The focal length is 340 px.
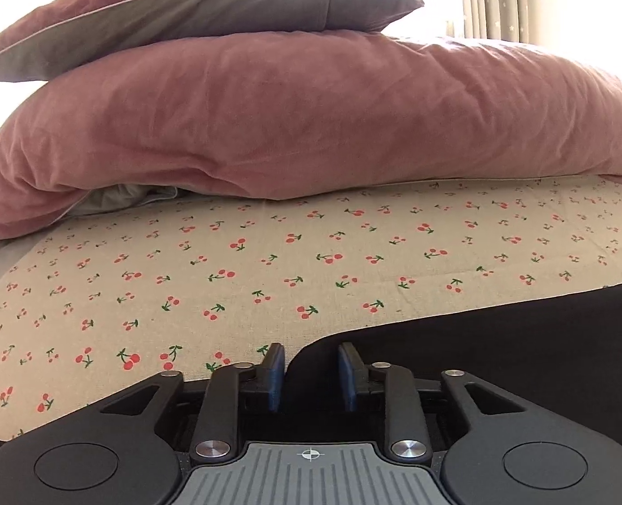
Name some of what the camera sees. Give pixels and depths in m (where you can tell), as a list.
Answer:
- cherry-print cloth (221, 265): 0.242 m
- black pants (513, 332)
- bulky dusty-pink duvet (290, 116): 0.275 m

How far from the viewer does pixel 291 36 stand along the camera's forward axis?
0.963 feet

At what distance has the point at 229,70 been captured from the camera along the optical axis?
265 millimetres

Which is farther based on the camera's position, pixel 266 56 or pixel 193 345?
pixel 266 56

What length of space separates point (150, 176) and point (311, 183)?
0.17 metres

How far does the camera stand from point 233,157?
0.970 ft

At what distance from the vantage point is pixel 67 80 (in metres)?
0.29

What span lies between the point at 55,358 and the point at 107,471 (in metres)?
0.18

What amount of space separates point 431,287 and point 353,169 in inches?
5.62

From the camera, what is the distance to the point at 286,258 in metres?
0.24

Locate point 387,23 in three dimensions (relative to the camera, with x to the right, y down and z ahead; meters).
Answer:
(0.095, -0.288, 0.340)

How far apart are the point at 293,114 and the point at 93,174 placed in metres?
0.21

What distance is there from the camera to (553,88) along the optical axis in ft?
0.93

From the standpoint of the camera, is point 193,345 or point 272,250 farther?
point 272,250

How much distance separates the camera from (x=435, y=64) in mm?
276

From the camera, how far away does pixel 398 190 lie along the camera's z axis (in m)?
0.34

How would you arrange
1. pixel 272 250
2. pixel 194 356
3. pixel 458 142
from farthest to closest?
pixel 458 142 → pixel 272 250 → pixel 194 356

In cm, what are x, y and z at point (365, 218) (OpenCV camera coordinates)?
(4.7, -2.9, 28.5)
